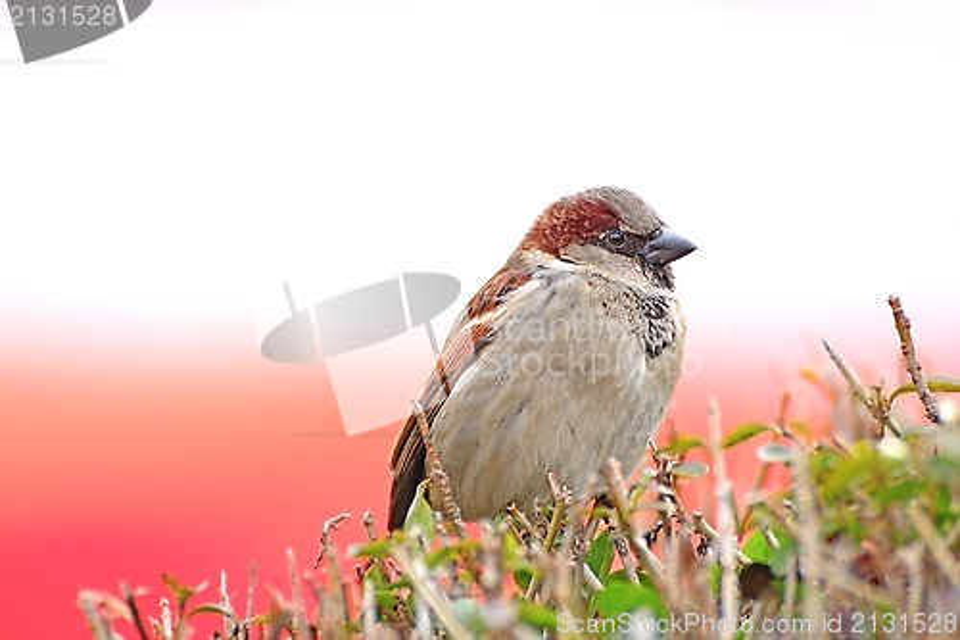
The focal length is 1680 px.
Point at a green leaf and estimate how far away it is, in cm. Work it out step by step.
Position in the image: (628, 600)
Edges: (598, 600), (659, 600)
Span in the image = 659 - 598 = 61 px
Actual span: about 1.7 cm
Depth = focal length * actual span / span in the image = 1680 * 1.7 / 61 = 46.8 cm
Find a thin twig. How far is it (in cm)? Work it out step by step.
Position in the image: (724, 521)
Edges: (715, 398), (732, 637)
Span in the image = sqrt((732 - 715)^2 + (637 - 398)^2) = 240 px
Actual span: about 6.4 cm
Depth = focal length * actual span / span in the image = 1680 * 6.4 / 240 = 44.8 cm
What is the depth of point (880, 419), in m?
0.514
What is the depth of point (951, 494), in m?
0.426
